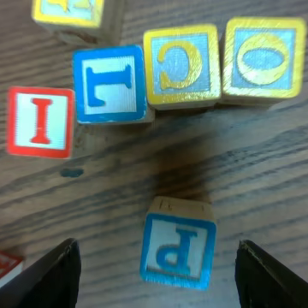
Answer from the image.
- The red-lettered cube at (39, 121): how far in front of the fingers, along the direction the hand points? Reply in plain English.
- About 4.1 cm, forward only.
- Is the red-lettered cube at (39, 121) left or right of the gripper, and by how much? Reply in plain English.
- About 5.0 cm left, I think.
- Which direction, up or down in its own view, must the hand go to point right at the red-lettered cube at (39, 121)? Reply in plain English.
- Up, in the camera frame.
